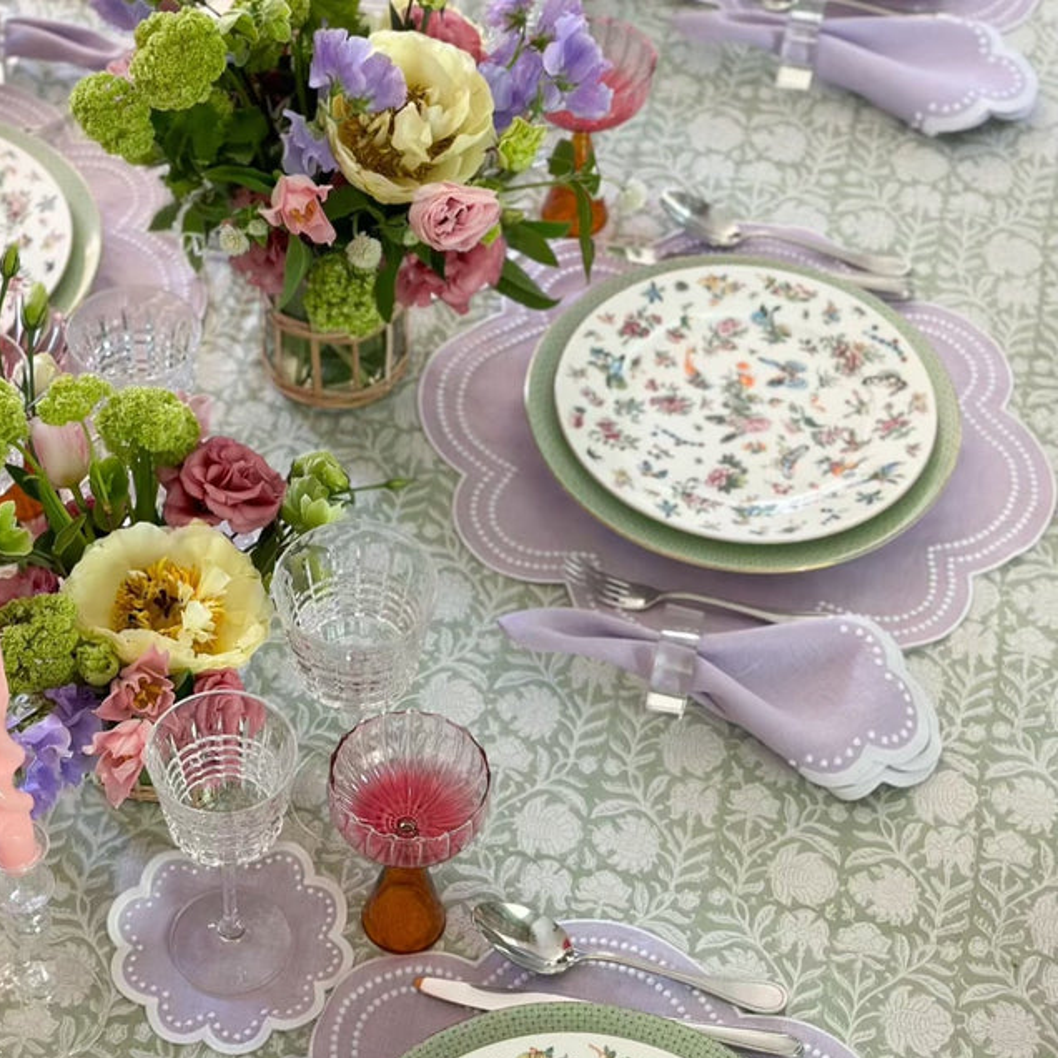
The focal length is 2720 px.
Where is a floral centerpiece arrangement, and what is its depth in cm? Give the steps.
Location: (115, 551)
Endpoints: (10, 247), (135, 786)
Apparent span = √((135 - 10)² + (786 - 247)²) = 553 px
Real span ≈ 30.0 cm
Distance = focal length × real span / apparent span = 2720 × 30.0 / 553 = 147.6 cm
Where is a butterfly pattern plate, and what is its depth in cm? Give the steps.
Location: (747, 403)
Endpoints: (558, 373), (937, 430)
Apparent span = √((937 - 558)² + (430 - 373)²) = 383 px
Real span ≈ 24.6 cm
Distance = focal length × real span / apparent span = 2720 × 24.6 / 383 = 174.7 cm
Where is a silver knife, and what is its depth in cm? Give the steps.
Location: (523, 998)
Endpoints: (416, 982), (802, 1048)
Apparent span = √((802 - 416)² + (1048 - 982)²) = 392 px
Real span ≈ 21.3 cm
Distance = focal length × real span / apparent span = 2720 × 21.3 / 392 = 147.8 cm
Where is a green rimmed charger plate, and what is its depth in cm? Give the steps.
Location: (712, 546)
Endpoints: (526, 403), (945, 486)
Apparent span = √((945 - 526)² + (486 - 403)²) = 427 px
Real span ≈ 26.5 cm
Distance = focal length × real span / apparent span = 2720 × 26.5 / 427 = 168.8 cm
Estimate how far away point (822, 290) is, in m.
1.804
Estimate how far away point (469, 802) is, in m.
1.495
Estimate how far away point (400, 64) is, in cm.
155.3
